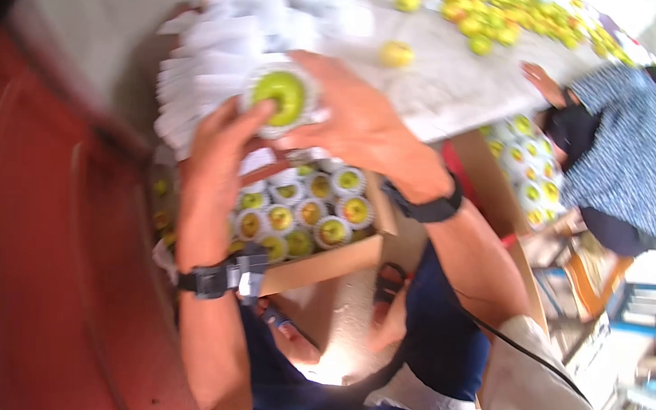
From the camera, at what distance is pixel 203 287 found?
10.08 inches

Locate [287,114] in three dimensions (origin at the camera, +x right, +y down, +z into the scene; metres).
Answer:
(-0.046, -0.100, 0.294)

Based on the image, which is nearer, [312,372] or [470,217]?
[470,217]

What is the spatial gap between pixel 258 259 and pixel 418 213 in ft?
0.56

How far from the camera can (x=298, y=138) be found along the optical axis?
277mm

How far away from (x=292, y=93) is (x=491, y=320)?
0.37 meters

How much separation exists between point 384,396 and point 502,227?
58.5 cm

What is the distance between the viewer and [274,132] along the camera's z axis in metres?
0.29

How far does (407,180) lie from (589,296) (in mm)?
784

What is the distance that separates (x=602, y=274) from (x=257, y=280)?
3.200 feet

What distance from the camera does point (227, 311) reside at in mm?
276

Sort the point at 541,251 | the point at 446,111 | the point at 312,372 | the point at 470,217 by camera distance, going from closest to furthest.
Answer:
the point at 470,217
the point at 446,111
the point at 312,372
the point at 541,251

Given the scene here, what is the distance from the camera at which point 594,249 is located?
55.6 centimetres

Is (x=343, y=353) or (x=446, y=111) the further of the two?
(x=343, y=353)

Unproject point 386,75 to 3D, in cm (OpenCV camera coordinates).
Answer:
(11.1, -27.1, 52.1)

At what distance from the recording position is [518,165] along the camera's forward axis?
64.7cm

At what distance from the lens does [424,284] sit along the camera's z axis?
0.43m

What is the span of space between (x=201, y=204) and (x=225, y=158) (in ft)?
0.16

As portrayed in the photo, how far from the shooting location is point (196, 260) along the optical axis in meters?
0.26

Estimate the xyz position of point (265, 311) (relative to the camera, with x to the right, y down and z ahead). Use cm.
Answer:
(-18.7, 30.0, 75.1)

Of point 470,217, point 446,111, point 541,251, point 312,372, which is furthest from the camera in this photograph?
point 541,251

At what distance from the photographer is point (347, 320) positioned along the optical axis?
0.78m

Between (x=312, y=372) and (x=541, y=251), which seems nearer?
(x=312, y=372)
